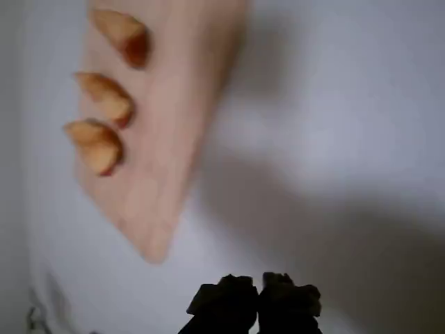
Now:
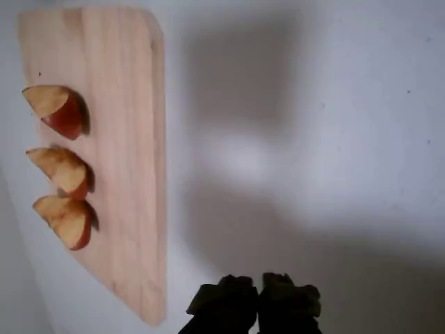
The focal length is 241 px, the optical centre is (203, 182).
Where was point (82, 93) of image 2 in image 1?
[152, 28]
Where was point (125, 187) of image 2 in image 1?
[165, 129]
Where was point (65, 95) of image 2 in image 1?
[137, 25]
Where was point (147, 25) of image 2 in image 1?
out of view
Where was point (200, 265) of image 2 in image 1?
[215, 217]
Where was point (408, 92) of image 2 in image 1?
out of view
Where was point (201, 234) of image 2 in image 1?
[226, 188]
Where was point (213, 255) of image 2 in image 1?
[232, 209]
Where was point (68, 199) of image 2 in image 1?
[102, 129]
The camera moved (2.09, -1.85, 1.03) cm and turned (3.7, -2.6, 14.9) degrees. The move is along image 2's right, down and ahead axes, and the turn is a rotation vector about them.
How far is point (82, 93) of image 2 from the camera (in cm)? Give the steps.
Same point in image 1: (152, 28)
Lens distortion: small
With the camera's turn undone = (152, 28) rotated by (-3.7, 2.6, -14.9) degrees = (131, 66)
Disparity in x = 131 − 82 = 49 px
Pixels from centre = 131 − 203 = -72 px
Depth = (focal length × move right − pixels from centre × move ahead) ÷ disparity = (241 × 2.09 − (-72) × 1.03) ÷ 49 = (503.69 − (-74.16)) ÷ 49 = 577.85 ÷ 49 = 11.8 cm
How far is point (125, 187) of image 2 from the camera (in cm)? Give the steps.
Same point in image 1: (165, 129)
Lens distortion: small
With the camera's turn undone = (165, 129) rotated by (-3.7, 2.6, -14.9) degrees = (166, 155)
Disparity in x = 166 − 125 = 41 px
Pixels from centre = 166 − 203 = -37 px
Depth = (focal length × move right − pixels from centre × move ahead) ÷ disparity = (241 × 2.09 − (-37) × 1.03) ÷ 41 = (503.69 − (-38.11)) ÷ 41 = 541.8 ÷ 41 = 13.2 cm
